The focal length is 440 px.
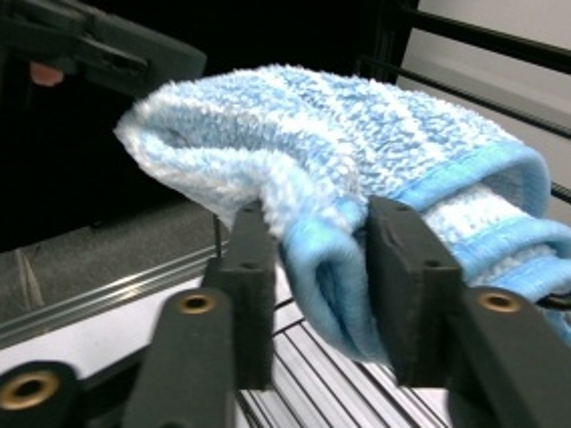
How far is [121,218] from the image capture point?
61.51 inches

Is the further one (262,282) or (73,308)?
(73,308)

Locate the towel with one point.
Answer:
(362,153)

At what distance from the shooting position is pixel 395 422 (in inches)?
14.00

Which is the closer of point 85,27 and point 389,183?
point 389,183

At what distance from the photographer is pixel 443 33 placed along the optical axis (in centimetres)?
111.5

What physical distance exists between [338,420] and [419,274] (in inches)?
12.89

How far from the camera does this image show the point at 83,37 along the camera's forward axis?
149mm

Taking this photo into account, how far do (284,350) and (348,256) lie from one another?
0.340 metres

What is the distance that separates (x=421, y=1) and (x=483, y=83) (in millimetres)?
350

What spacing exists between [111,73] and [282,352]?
1.032 feet

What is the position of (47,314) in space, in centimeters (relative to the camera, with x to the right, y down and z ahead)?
(-68.4, 28.8, 125.2)

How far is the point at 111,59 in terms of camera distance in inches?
6.00

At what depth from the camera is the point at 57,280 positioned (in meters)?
1.354

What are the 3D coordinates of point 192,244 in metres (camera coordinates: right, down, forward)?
(-0.326, 0.105, 1.528)

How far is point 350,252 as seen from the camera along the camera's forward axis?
0.092 m

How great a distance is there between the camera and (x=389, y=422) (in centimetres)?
35.6

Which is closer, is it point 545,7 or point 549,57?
point 549,57
